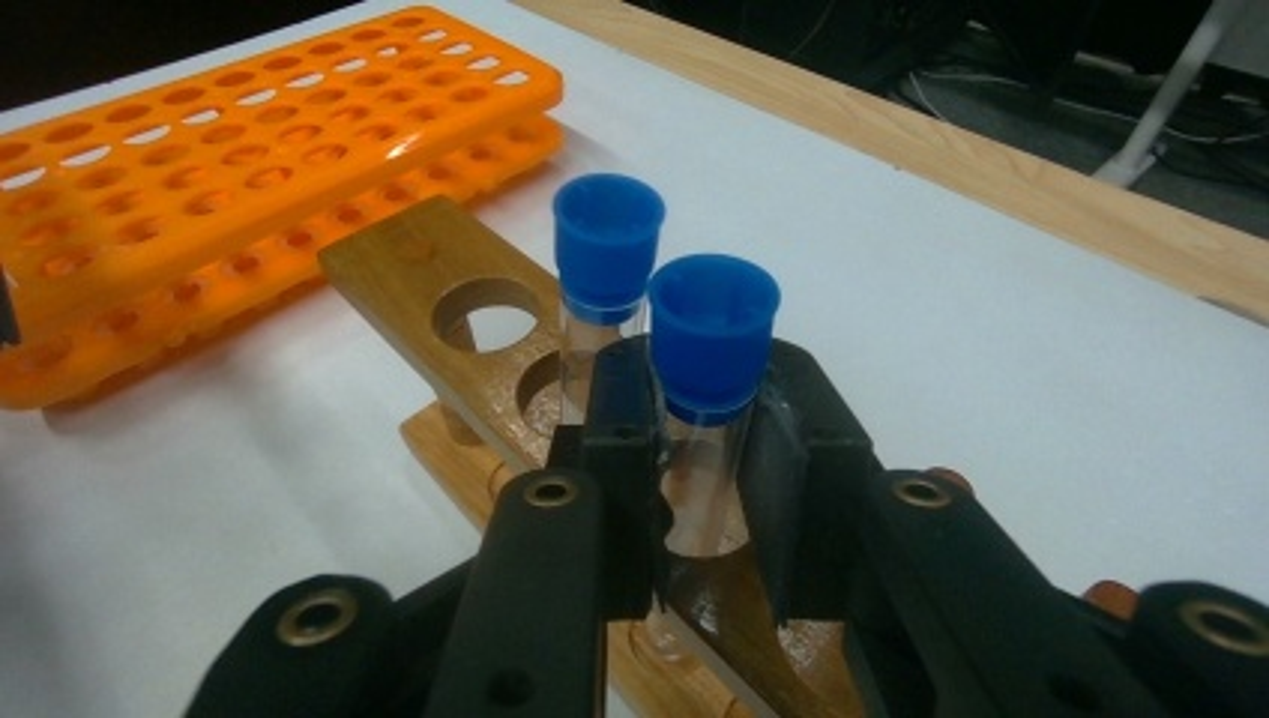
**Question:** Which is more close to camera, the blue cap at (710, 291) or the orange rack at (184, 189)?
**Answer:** The blue cap.

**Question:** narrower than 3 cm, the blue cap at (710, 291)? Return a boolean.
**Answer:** True

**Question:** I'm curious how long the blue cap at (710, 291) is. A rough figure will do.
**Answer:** 2 cm.

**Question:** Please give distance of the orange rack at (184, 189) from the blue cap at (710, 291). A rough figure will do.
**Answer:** 24 cm.

